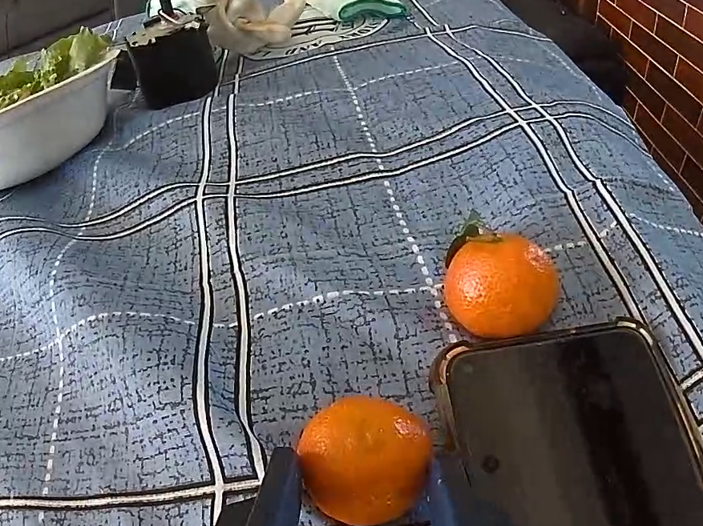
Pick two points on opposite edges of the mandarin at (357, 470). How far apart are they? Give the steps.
Real size: about 3.3 cm
Endpoints: (337, 522), (386, 399)
Size in the image = sqrt((386 - 337)^2 + (522 - 399)^2) = 132 px
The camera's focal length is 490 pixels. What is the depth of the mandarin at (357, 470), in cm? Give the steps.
Depth = focal length * real size / size in the image = 490 * 3.3 / 132 = 12.2 cm
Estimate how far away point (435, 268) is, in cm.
18.3
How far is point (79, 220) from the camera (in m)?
0.231
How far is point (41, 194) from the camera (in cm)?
24.7
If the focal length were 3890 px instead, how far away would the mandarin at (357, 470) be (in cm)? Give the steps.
Depth = focal length * real size / size in the image = 3890 * 3.3 / 132 = 97.2 cm
